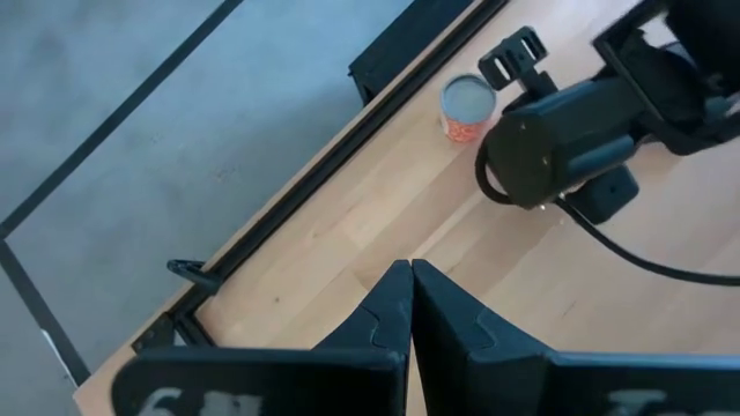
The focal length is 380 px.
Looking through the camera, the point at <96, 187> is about 1.57 metres away.
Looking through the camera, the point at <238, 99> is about 1.54 metres away.
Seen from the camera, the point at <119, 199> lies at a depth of 1.54 metres.
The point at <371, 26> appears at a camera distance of 1.51 metres.
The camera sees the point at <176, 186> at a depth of 1.50 metres.
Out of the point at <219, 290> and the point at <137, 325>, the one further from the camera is the point at <137, 325>.
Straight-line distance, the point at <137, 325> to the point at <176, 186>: 0.55 metres.
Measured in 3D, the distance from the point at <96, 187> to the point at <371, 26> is 1.34 metres.
